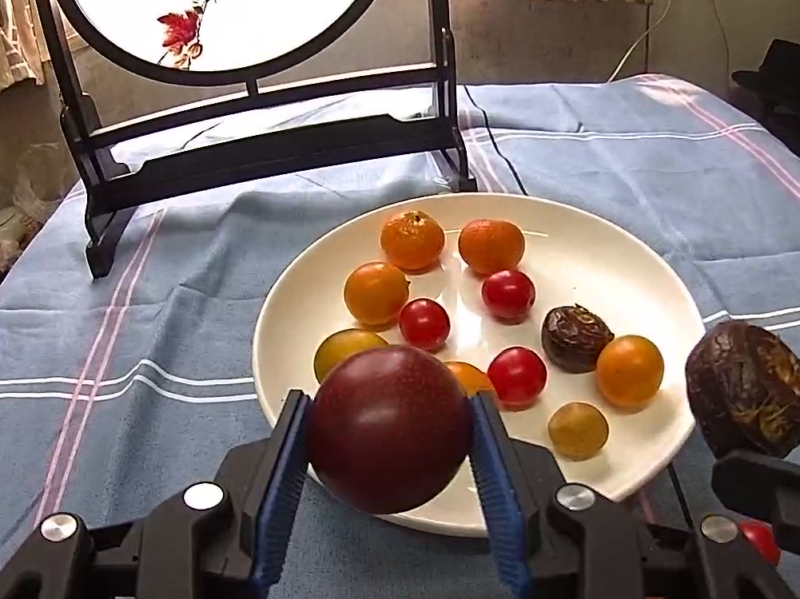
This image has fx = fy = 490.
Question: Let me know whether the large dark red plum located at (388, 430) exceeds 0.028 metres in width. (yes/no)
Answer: yes

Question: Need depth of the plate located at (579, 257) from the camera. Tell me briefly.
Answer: Close to 0.32 metres.

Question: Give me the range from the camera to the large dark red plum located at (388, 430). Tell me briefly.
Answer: Depth: 0.10 metres.

